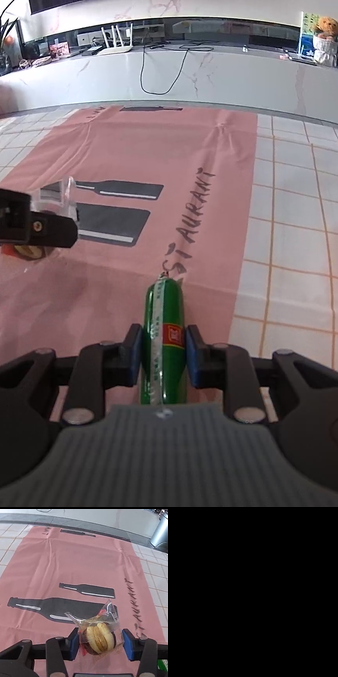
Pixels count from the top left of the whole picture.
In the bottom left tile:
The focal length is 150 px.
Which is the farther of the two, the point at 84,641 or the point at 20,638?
the point at 20,638

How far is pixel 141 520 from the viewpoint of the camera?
1471mm

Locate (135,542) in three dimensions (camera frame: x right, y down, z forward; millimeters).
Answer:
(520, -524, 1436)

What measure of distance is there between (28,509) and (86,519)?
25.16 inches

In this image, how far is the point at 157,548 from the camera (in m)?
1.486

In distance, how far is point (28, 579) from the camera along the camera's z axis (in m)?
0.259

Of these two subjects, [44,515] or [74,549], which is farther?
[44,515]

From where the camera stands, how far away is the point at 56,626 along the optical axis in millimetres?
211

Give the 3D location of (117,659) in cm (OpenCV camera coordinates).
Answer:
(4.4, 9.3, 19.2)

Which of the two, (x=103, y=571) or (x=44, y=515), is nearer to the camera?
(x=103, y=571)

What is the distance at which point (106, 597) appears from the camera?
267 millimetres

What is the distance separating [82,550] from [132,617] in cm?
19.6

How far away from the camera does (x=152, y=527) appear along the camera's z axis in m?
1.523

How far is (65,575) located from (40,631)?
0.123 meters

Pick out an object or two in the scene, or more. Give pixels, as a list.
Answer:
- clear-wrapped pastry (99,639)

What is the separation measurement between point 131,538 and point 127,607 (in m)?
1.425

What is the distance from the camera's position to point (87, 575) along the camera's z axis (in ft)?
0.971

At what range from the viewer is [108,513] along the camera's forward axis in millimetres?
1437
